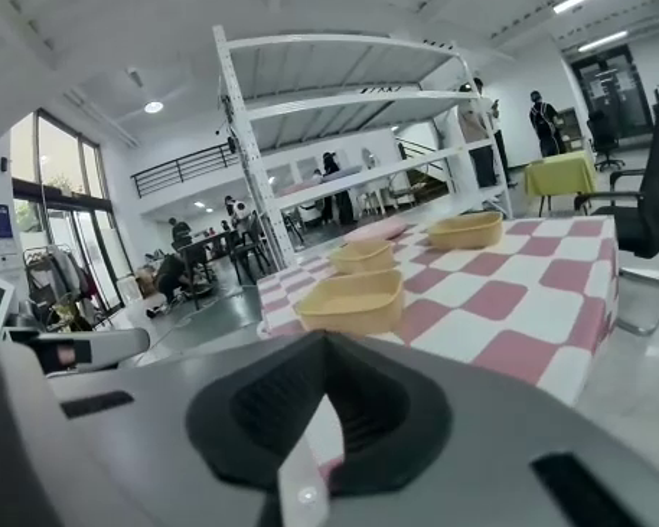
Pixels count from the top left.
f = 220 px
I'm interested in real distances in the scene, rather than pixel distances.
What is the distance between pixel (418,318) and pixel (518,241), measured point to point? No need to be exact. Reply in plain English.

It comes to 28 cm.

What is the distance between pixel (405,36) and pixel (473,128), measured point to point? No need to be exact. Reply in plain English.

It comes to 140 cm.

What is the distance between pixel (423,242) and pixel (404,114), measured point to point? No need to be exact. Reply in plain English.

It comes to 151 cm.

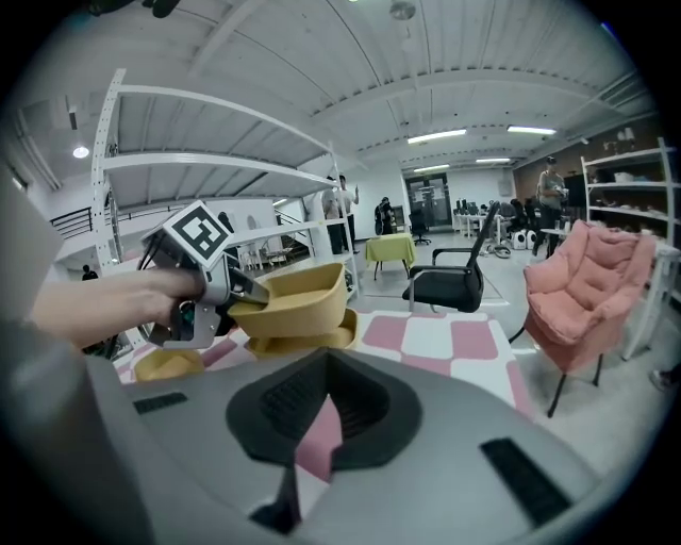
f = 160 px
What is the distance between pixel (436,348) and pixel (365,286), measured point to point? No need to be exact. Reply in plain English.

It comes to 224 cm.

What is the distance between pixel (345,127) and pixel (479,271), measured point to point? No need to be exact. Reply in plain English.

It comes to 337 cm.

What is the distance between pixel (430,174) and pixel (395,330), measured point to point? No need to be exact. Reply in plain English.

It comes to 649 cm.

